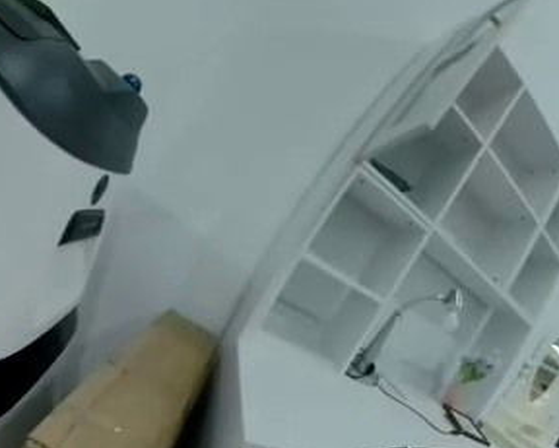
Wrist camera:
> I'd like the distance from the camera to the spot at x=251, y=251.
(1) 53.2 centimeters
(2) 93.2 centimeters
(2)
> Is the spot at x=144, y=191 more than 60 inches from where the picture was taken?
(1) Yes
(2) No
(2)
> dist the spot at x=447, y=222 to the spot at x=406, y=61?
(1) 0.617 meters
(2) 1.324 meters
(1)
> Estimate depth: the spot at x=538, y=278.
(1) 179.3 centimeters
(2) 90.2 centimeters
(2)
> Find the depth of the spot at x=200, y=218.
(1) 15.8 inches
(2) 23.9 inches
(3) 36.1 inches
(3)
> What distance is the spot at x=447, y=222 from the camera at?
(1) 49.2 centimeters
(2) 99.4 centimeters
(2)
